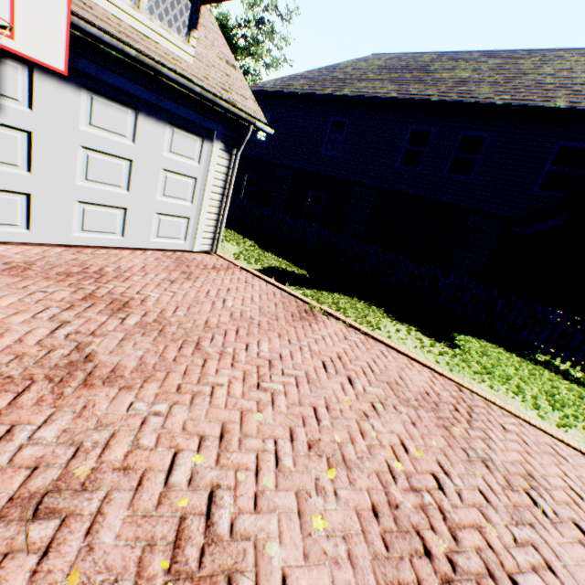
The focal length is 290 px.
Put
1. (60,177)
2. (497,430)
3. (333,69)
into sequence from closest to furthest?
(497,430)
(60,177)
(333,69)

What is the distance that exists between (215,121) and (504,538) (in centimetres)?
804

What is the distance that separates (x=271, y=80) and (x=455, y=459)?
20.5 metres

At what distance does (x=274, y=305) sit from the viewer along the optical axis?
233 inches

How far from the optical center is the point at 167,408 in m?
2.72

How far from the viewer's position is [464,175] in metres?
11.6

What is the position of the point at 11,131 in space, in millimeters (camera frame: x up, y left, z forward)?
(2372, 4133, 4301)

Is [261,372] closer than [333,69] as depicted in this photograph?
Yes

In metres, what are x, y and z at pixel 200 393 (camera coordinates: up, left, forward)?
(-1.04, 0.95, 3.02)

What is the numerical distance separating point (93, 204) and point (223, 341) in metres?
3.86

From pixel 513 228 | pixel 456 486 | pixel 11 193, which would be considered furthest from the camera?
pixel 513 228

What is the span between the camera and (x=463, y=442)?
3.60 meters

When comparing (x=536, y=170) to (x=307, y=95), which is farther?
(x=307, y=95)

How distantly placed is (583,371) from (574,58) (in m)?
13.0

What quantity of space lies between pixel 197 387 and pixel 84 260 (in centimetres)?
372

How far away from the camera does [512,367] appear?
6418mm

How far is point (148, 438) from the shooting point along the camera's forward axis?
7.80 feet

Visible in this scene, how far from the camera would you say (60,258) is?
16.3 ft

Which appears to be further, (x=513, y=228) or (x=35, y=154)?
(x=513, y=228)

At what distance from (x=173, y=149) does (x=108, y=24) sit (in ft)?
6.63

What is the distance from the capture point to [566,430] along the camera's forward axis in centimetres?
473

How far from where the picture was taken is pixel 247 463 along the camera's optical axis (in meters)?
2.43

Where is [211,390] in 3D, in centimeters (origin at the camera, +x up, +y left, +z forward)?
(-104, 86, 311)
